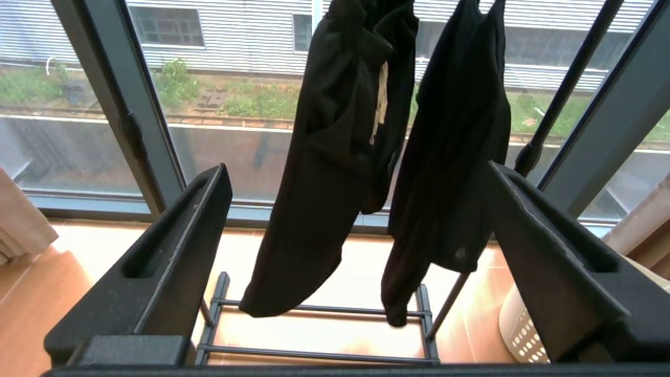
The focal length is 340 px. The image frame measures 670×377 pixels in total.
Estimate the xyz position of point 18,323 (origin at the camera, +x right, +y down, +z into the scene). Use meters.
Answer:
(-1.078, 0.467, 1.163)

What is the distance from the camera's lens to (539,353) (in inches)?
40.38

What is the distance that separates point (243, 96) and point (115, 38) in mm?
378

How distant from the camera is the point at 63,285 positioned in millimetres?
1279

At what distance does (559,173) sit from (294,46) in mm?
888

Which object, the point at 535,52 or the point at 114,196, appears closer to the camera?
the point at 535,52

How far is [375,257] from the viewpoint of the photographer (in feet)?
4.725

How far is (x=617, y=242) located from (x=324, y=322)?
963 mm

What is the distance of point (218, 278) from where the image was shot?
1338mm

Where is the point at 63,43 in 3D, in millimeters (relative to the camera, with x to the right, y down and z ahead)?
(-806, -433, 1015)

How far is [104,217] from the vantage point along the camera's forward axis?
151.4cm

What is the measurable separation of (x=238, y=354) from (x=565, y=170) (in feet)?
3.940

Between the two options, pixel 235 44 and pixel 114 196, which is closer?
pixel 235 44

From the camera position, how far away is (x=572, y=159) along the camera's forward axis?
0.998 m

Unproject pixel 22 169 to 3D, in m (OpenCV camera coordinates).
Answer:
(-1.272, -0.075, 1.388)

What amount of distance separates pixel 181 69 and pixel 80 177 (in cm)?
83.3

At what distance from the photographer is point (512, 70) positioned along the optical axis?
915 millimetres

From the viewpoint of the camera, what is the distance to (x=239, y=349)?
44.74 inches

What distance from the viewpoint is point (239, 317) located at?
4.005 ft

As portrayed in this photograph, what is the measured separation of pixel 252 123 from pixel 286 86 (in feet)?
0.600

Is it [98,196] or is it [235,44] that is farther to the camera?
[98,196]
